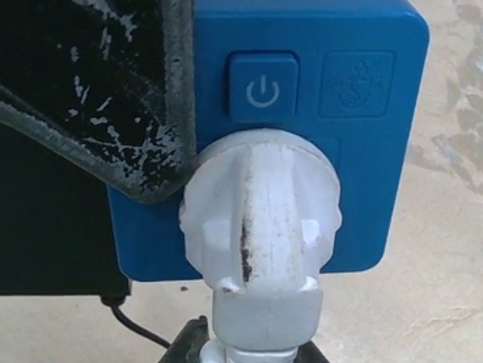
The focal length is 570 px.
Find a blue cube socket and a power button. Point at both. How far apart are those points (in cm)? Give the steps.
Blue cube socket: at (313, 36), depth: about 9.6 cm
Power button: at (263, 74), depth: about 9.8 cm
Difference in the image plane: about 1.0 cm
Depth difference = 9.8 - 9.6 = 0.2 cm
Distance = sqrt(difference in the image plane^2 + depth difference^2) = sqrt(1.0^2 + 0.2^2) = 1.0 cm
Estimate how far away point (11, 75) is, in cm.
8.2
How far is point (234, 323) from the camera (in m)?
0.101
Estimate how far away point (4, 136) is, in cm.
11.9
